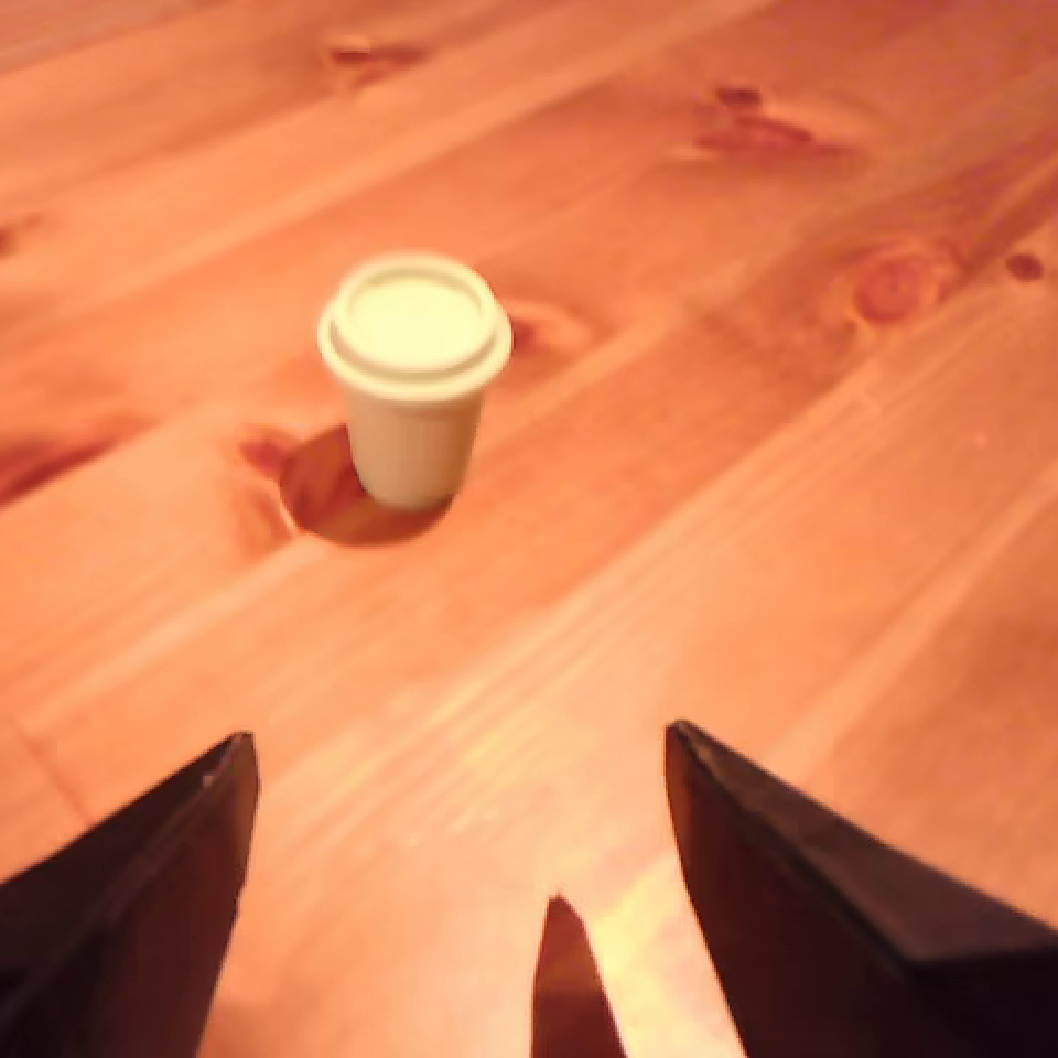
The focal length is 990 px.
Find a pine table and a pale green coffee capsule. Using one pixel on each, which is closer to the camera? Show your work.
Pine table: at (851, 552), depth: about 20.6 cm
Pale green coffee capsule: at (413, 380), depth: about 17.9 cm
Compare the depths: 17.9 < 20.6
Closer to the camera: pale green coffee capsule
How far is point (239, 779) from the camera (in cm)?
11.6
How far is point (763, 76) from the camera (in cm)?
33.8
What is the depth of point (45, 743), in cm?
17.4
